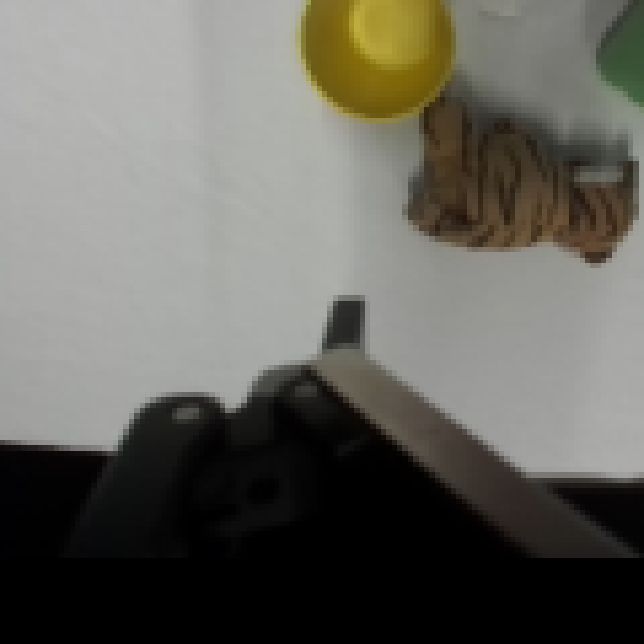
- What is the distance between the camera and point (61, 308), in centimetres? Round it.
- About 52 centimetres
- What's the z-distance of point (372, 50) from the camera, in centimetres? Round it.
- About 37 centimetres
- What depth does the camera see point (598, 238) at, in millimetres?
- About 351 millimetres
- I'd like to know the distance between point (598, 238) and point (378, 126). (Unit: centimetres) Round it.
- About 15 centimetres
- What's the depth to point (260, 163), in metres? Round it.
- About 0.43 metres
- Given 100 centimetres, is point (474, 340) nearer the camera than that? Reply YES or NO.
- YES
